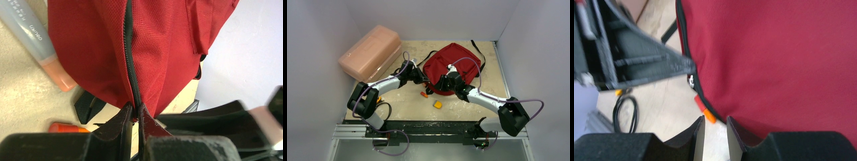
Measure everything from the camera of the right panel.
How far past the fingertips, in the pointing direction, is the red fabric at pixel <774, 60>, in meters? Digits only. 0.051
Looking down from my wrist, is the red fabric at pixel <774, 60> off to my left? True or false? False.
